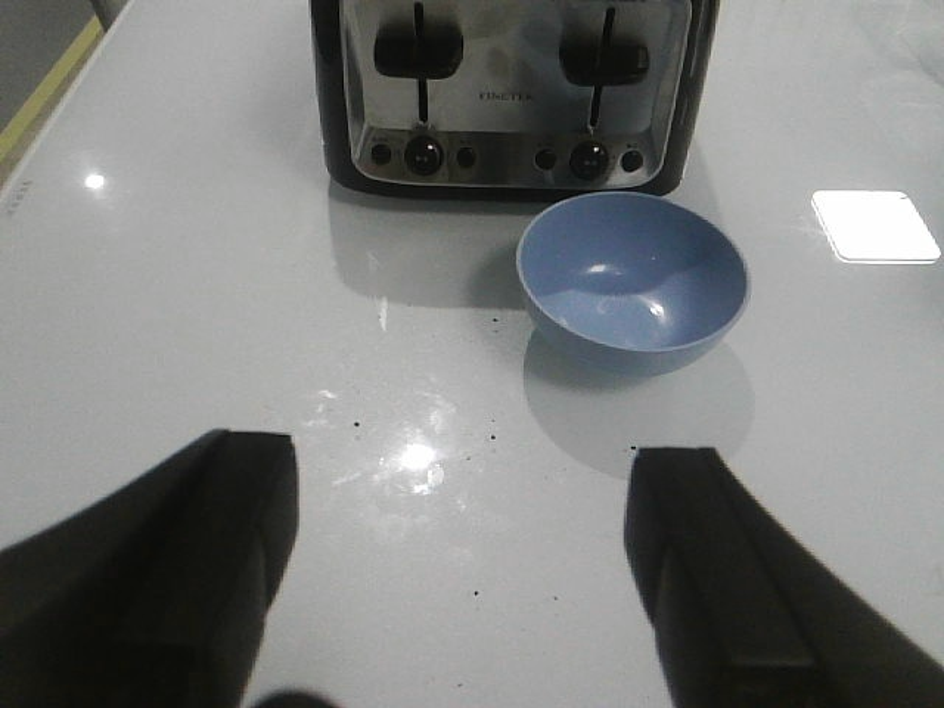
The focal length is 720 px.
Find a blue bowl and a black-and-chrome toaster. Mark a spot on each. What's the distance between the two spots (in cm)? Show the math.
Blue bowl: pixel (634, 283), depth ≈ 48.1 cm
Black-and-chrome toaster: pixel (496, 99), depth ≈ 48.0 cm
Offset in the image plane ≈ 15.3 cm
Depth offset = 48.1 − 48.0 = 0.1 cm
Distance = √(offset in the image plane² + depth offset²) = √(15.3² + 0.1²) = 15.3 cm
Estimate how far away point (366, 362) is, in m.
0.45
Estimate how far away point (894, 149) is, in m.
0.60
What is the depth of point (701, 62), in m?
0.46
